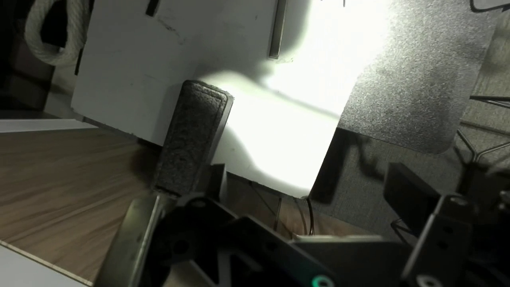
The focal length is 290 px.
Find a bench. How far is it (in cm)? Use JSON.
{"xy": [119, 79], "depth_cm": 34.1}
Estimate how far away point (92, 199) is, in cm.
72.7
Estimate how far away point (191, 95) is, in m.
0.300
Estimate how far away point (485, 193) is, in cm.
120.4
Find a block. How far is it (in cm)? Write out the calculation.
Pixel: (191, 135)
Endpoints: (175, 198), (210, 85)
Span in the image = √((210 − 175)² + (198 − 85)²) = 118 px
True span ≈ 12.4 cm
Depth = focal length × true span ÷ span in the image = 290 × 12.4 ÷ 118 = 30.5 cm
